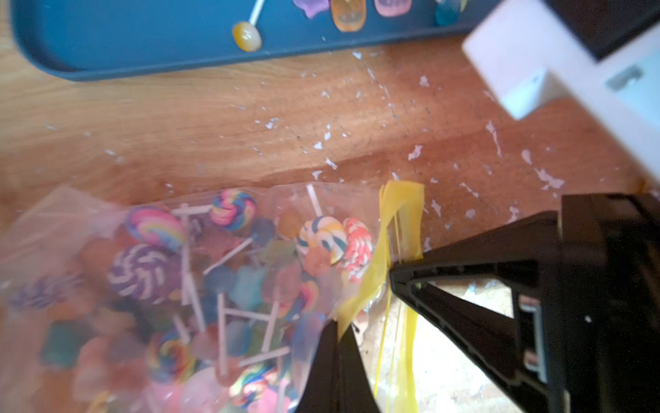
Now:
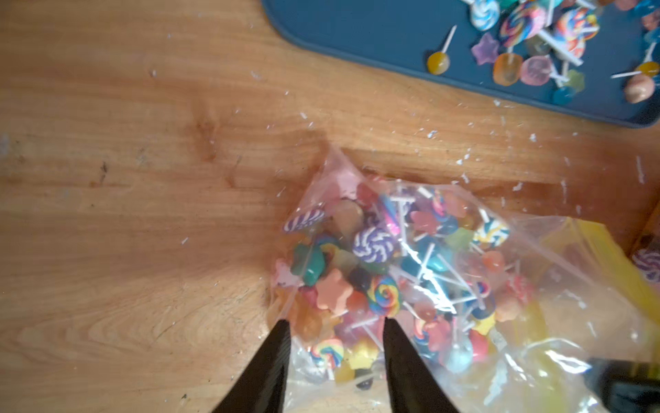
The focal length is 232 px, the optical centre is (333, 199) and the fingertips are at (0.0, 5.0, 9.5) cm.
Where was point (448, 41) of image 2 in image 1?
[260, 4]
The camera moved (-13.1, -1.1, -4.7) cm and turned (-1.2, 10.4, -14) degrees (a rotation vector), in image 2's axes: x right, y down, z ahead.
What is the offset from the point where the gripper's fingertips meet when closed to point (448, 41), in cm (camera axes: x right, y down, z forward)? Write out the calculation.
Same point in image 1: (260, 4)
Lens distortion: small
Without the rotation = (260, 4) rotated by (1.2, -10.4, 14) degrees = (265, -34)
Disparity in x = 265 − 448 = -183 px
Pixels from centre = 265 − 333 = -68 px
Depth = (focal length × move right − pixels from centre × move ahead) / disparity = (232 × (-13.1) − (-68) × (-4.7)) / (-183) = (-3039.2 − 319.6) / (-183) = -3358.8 / (-183) = 18.4 cm
Right of the camera ≈ 9.1 cm
Down from the camera ≈ -11.8 cm
Offset = (right, down, depth) − fingertips = (9.1, -11.8, 18.4) − (0.0, 5.0, 9.5) = (9.1, -16.8, 8.9) cm
Between the fingers? no
